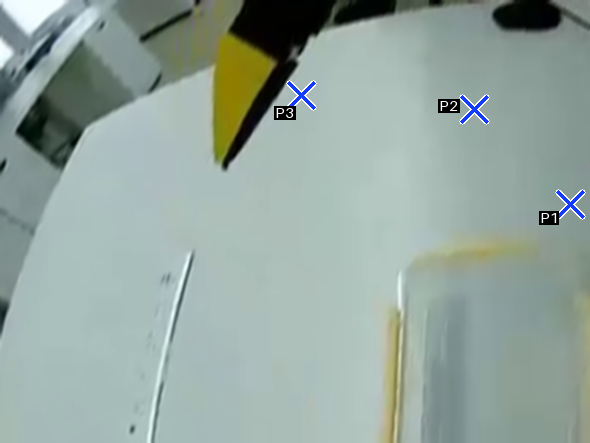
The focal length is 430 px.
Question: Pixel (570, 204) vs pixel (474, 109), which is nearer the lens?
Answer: Pixel (570, 204), by the look of it.

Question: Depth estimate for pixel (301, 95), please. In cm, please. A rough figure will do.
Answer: Roughly 63 cm.

